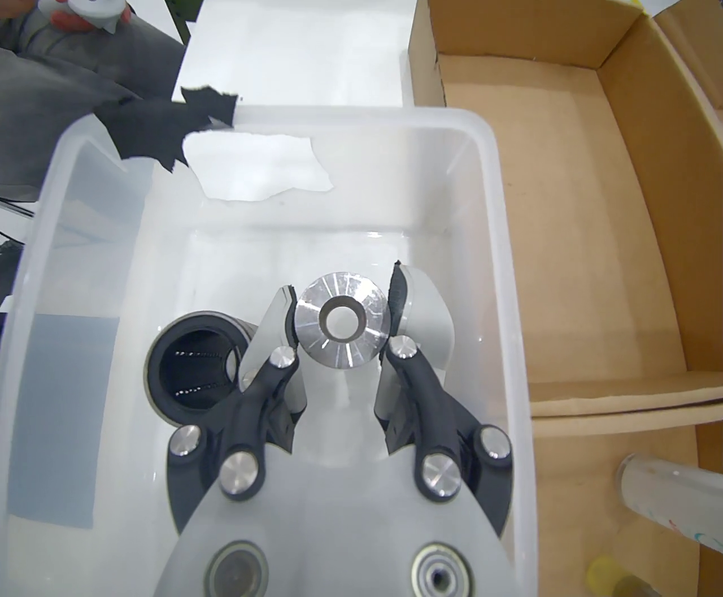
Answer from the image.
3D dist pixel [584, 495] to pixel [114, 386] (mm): 328
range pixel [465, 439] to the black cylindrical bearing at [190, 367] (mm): 129
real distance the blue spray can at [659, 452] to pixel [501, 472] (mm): not in this picture
